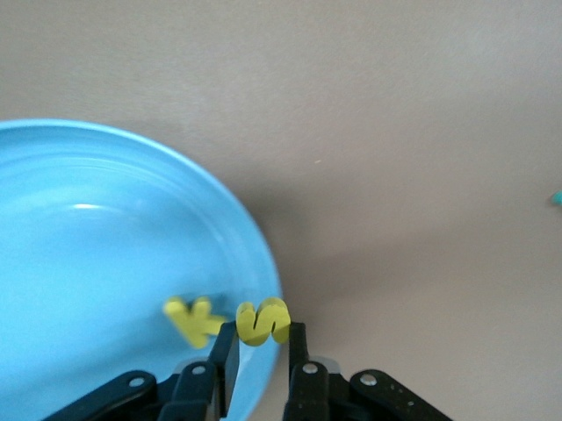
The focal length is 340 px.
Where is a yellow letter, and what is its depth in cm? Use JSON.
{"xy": [272, 319], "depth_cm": 15.1}
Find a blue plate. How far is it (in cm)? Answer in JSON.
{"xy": [116, 225], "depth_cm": 17.1}
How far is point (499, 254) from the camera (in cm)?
24.2
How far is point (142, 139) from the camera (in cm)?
14.4
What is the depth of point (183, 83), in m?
0.174
